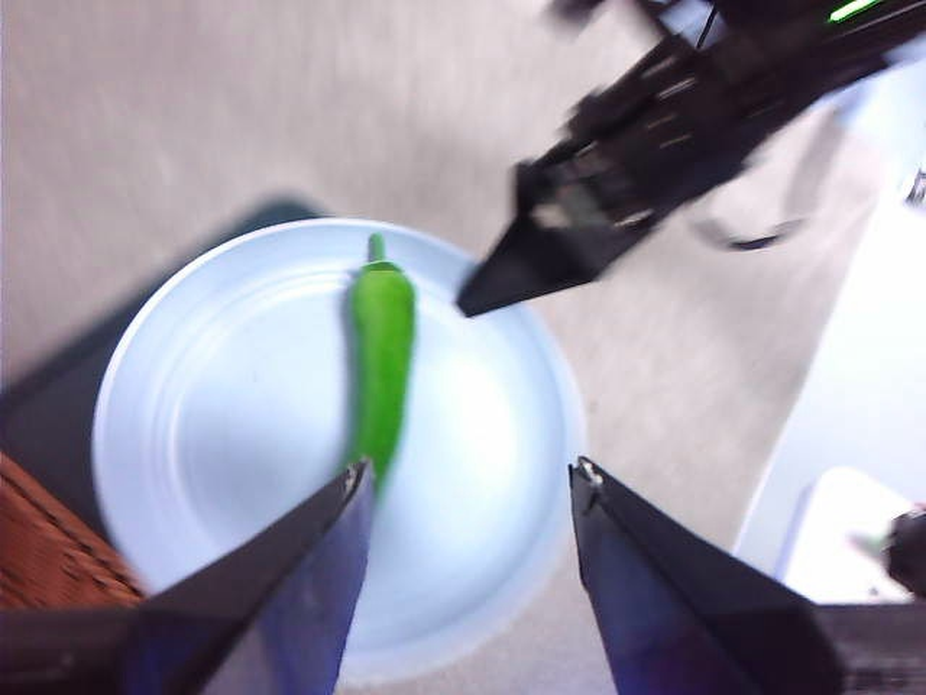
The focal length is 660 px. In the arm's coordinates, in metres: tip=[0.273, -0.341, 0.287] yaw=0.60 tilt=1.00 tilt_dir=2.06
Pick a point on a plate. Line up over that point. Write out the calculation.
Plate: pixel (262, 436)
Spot straight below the gripper: below the image
Error right in the image ~ -0.073 m
Error up in the image ~ 0.090 m
Image right, in the arm's axes = (cos(yaw), sin(yaw)) = (cos(0.60), sin(0.60)) = (0.825, 0.565)
Image up, in the arm's axes = (-sin(yaw), cos(yaw)) = (-0.565, 0.825)
Move = error right * image right + error up * image up = -0.073 * (0.825, 0.565) + 0.090 * (-0.565, 0.825) = (-0.111, 0.033) m
New position = tip + move = (0.273, -0.341) + (-0.111, 0.033) = (0.162, -0.308) m
Distance to move = sqrt((-0.111)**2 + 0.033**2) = 0.116 m
Lined up already (within 0.02 m)? 0.116 >= 0.02, so no
